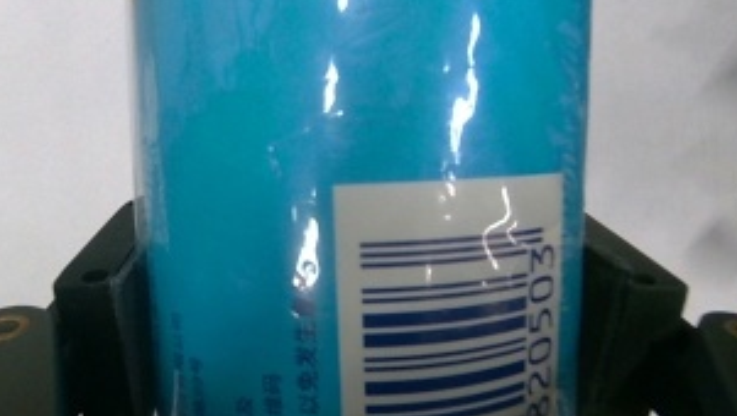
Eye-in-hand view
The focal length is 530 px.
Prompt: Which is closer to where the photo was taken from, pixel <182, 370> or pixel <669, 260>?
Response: Pixel <182, 370>

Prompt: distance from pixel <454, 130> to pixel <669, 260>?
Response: 24.4 cm

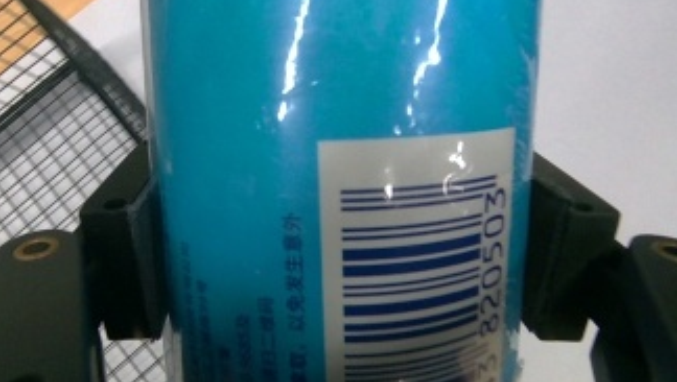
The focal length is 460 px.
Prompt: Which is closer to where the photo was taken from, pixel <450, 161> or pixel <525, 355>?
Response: Pixel <450, 161>

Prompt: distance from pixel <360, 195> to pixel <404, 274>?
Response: 1.3 cm

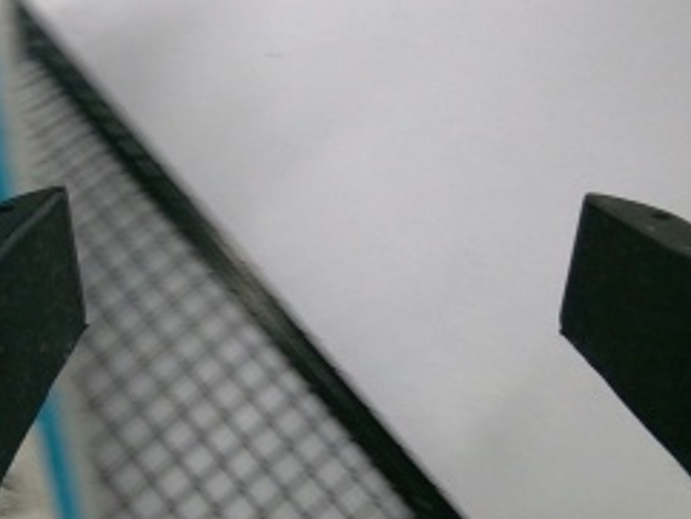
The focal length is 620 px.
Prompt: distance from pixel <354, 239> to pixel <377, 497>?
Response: 10.7 cm

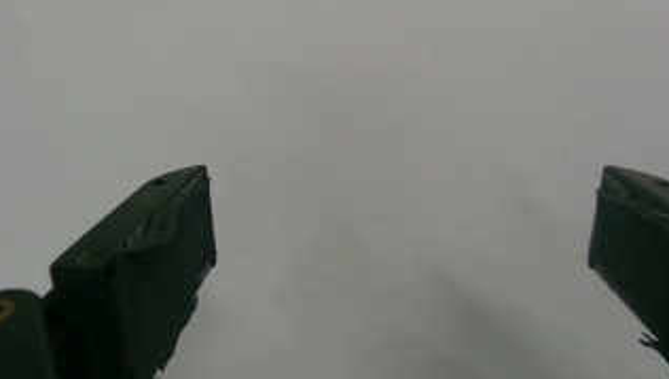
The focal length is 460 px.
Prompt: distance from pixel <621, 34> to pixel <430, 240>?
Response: 13.1 cm

